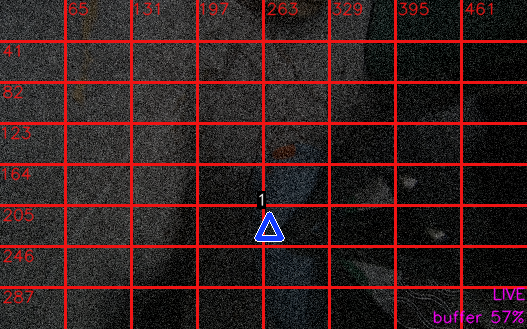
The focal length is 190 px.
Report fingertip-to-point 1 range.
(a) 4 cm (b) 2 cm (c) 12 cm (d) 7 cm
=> b
